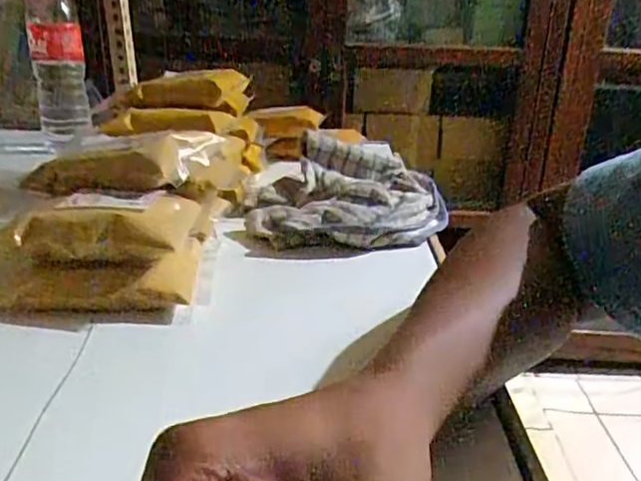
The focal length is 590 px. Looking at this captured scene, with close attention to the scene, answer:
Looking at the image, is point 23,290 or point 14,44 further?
point 14,44

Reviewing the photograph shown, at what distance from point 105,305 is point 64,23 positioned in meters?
0.52

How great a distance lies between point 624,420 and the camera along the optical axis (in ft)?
4.72

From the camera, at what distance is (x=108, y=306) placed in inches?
16.02

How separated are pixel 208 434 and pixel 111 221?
0.889 feet

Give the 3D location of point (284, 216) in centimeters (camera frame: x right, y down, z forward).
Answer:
(-3.3, -2.2, 55.1)

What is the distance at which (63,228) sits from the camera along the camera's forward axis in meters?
0.40

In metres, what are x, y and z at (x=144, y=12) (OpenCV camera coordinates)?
(-0.303, -0.391, 1.060)

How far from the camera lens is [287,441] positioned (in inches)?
6.81

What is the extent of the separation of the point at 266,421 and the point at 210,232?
0.34 m

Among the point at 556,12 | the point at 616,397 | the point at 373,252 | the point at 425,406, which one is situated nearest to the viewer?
the point at 425,406

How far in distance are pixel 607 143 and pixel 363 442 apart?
62.6 cm

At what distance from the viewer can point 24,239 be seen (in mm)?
399

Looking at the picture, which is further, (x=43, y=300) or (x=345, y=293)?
(x=345, y=293)

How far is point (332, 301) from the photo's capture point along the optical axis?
52.6 centimetres

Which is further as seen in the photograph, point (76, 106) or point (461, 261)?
point (76, 106)

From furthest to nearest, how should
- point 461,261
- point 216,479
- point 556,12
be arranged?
point 556,12, point 461,261, point 216,479

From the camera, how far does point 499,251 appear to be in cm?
35.1

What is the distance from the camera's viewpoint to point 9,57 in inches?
43.91

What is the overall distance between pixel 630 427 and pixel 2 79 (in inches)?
62.36

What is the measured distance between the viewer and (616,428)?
4.679 ft

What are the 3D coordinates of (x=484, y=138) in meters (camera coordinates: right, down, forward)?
(0.391, -0.241, 1.411)

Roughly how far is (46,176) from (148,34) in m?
0.66
